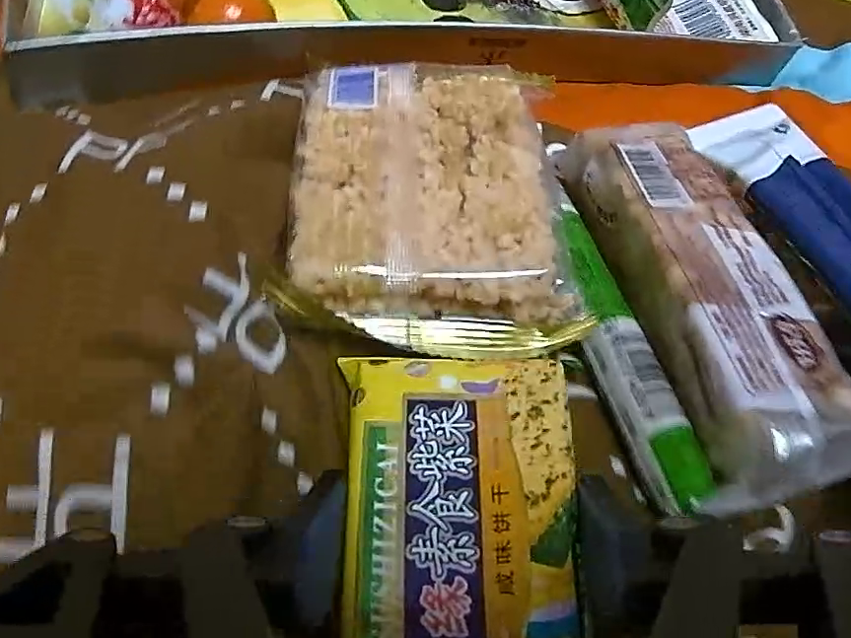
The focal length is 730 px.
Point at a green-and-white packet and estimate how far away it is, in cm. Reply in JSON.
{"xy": [663, 444], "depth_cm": 17.0}
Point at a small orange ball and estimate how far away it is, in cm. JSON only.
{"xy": [224, 3], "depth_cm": 23.5}
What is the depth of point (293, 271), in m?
0.17
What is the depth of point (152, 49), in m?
0.22
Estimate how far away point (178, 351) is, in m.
0.15
